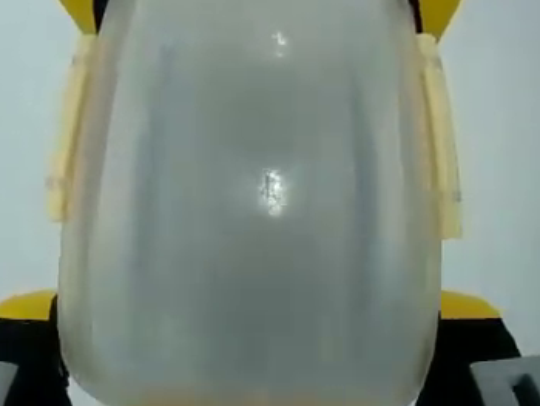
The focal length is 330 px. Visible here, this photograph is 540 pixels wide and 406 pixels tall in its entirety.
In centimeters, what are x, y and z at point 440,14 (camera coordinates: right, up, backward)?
(5.8, 5.9, -8.4)

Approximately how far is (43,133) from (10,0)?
15.8 centimetres

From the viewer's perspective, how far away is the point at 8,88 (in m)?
0.164

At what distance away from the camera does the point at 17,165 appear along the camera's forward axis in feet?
0.516

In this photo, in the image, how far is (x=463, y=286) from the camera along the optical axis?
0.477ft

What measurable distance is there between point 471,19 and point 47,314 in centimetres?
26.6

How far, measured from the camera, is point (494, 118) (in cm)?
15.4

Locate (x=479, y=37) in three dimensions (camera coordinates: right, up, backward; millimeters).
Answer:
(139, 99, -160)

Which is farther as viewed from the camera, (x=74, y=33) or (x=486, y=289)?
(x=74, y=33)

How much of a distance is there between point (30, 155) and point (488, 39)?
0.302 m

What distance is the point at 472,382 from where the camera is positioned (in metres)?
0.059

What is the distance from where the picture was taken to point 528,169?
151 millimetres

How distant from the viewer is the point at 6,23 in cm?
17.1

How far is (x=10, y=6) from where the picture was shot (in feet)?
0.567

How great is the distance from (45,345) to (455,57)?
229 mm

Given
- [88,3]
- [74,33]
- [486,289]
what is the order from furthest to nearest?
[74,33] → [486,289] → [88,3]

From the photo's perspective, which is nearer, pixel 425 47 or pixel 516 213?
pixel 425 47
